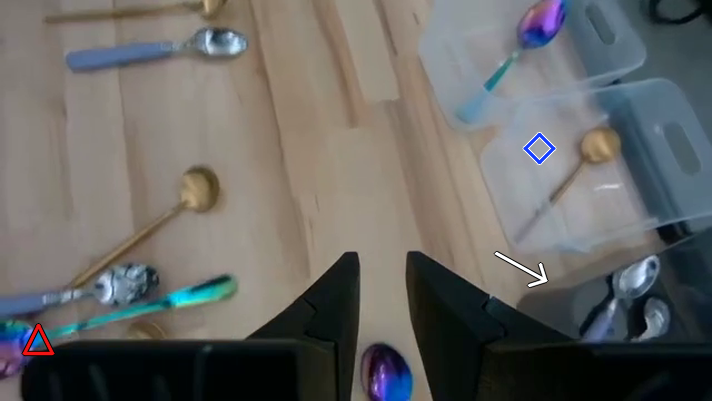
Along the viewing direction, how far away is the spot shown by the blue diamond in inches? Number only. 15.8
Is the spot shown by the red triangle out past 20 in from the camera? Nope
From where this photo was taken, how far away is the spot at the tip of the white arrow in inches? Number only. 14.2
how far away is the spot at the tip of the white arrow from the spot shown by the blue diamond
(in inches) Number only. 5.7
